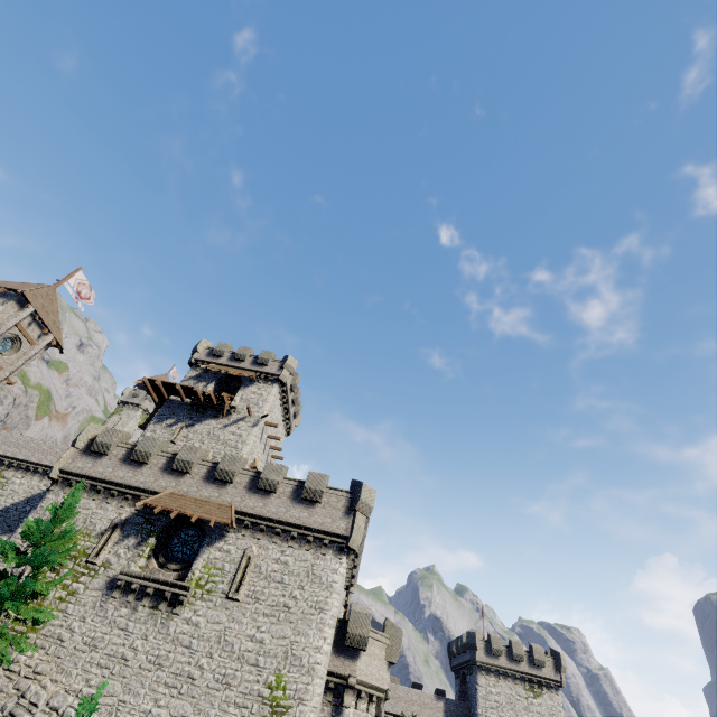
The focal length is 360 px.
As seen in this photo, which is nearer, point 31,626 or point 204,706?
point 204,706

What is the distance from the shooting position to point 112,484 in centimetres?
2328

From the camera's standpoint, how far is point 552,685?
4209 cm

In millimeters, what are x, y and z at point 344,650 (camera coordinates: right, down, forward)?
(-846, 17630, 21656)

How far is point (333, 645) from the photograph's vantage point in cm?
2175

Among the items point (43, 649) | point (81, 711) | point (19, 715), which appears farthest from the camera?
point (43, 649)

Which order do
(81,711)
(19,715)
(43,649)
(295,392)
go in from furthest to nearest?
(295,392), (43,649), (19,715), (81,711)

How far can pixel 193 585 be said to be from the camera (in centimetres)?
1981

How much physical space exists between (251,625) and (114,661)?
6.46 meters

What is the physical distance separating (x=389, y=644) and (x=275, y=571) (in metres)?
9.65

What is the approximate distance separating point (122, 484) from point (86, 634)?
7867mm

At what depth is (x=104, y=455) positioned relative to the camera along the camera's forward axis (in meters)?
24.6

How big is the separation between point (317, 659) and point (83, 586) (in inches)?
524

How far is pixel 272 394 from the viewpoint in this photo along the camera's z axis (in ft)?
120

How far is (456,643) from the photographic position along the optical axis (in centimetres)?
4844

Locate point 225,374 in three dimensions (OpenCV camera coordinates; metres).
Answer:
(-14.10, 1.72, 38.06)

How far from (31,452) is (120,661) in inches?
1245

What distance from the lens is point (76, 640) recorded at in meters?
18.0

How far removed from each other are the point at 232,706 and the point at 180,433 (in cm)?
2115

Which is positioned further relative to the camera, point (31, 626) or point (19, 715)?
point (31, 626)

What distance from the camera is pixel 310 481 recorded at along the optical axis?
23.6 meters

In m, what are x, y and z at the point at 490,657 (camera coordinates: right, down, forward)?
(15.96, 36.20, 43.47)

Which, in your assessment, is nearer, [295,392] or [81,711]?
[81,711]
